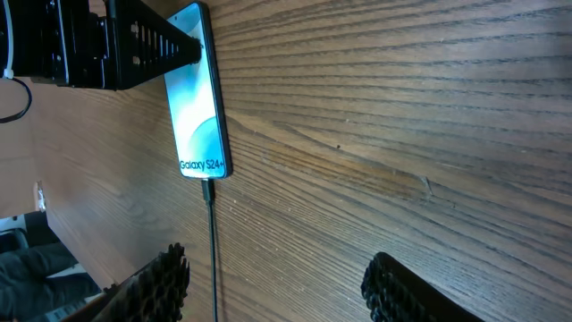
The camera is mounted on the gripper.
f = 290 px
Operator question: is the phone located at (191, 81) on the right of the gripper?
No
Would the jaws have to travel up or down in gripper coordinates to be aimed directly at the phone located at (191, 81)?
Shift up.
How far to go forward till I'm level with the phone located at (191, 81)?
Something like 206 millimeters.
